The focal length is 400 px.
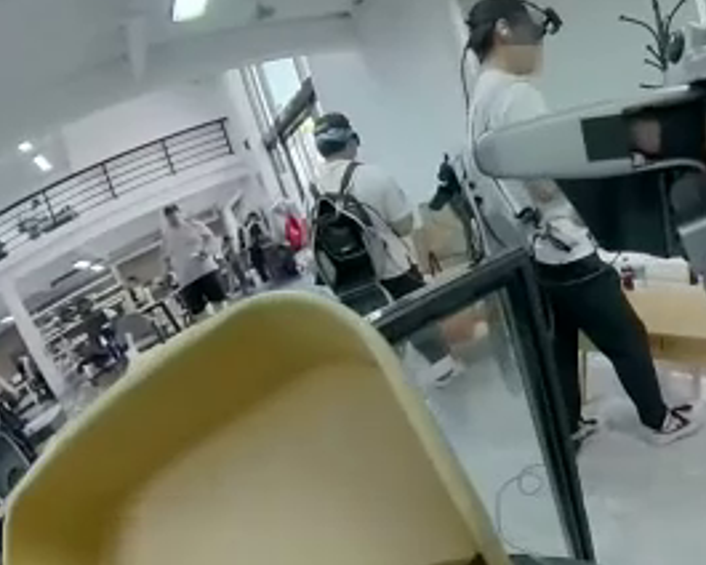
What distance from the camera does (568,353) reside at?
1.267 metres

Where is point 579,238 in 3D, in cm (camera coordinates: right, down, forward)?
(59.6, -14.0, 97.7)

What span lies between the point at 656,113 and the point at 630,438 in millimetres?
1641

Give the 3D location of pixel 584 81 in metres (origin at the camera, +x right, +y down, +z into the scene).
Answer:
(1.376, -1.380, 2.238)

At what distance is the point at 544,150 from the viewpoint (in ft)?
0.539

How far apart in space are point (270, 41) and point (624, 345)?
3.651 meters

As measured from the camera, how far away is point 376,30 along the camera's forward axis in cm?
350.2

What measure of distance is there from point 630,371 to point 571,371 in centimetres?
23.4

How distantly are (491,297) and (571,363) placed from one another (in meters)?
0.992

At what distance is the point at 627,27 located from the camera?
1.844 meters

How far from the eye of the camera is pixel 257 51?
3431 millimetres

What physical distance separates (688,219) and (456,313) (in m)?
0.359

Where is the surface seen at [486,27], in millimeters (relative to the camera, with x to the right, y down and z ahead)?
(320, -730, 1033)

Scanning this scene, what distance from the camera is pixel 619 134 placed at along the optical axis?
14.3 cm

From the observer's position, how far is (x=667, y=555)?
756 mm

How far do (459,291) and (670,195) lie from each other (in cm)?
32.9

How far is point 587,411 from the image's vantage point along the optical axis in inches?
60.52

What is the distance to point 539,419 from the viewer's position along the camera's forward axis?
1.837ft
